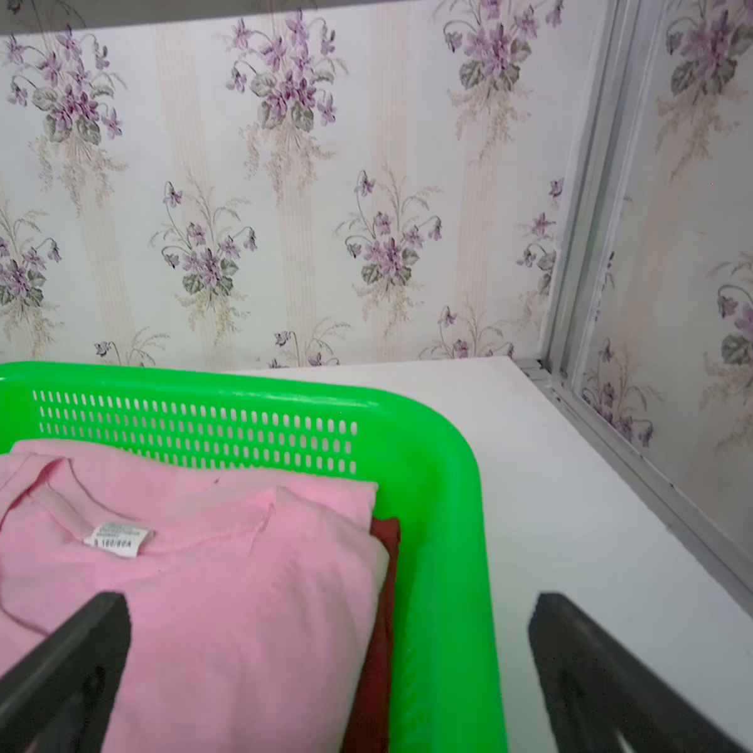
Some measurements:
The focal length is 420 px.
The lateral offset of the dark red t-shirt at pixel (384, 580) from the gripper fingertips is 0.030 metres to the right.
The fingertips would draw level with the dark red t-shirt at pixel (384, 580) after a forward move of 0.079 metres.
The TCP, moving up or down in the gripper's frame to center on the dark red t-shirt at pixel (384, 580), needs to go 0.087 metres down.
